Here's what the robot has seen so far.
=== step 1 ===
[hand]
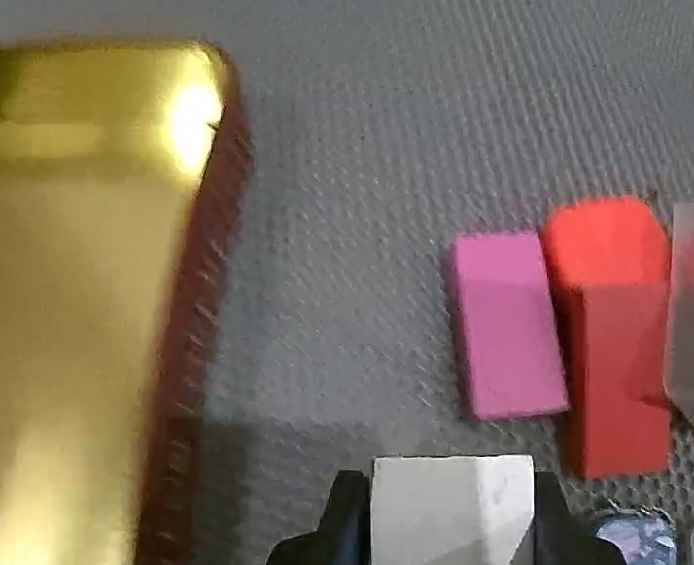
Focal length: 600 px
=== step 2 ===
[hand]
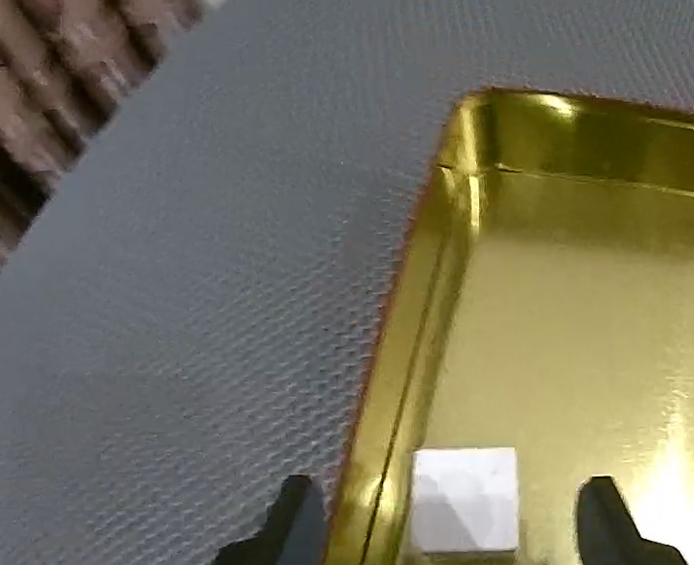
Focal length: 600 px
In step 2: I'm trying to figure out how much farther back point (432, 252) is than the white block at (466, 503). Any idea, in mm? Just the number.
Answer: 49
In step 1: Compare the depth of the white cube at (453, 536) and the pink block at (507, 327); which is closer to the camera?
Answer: white cube
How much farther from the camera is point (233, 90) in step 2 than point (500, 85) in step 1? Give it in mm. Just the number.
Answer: 103
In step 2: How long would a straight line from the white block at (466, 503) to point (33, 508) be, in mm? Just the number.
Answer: 194
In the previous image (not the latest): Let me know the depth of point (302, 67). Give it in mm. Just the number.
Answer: 232
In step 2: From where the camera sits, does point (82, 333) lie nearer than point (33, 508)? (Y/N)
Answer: N.
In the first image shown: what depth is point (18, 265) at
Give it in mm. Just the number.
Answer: 201
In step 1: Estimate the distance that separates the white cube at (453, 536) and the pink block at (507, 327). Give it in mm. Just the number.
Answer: 84
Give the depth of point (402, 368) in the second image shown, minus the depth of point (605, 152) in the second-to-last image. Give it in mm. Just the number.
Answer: -38
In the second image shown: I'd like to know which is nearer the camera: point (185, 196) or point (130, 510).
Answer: point (130, 510)
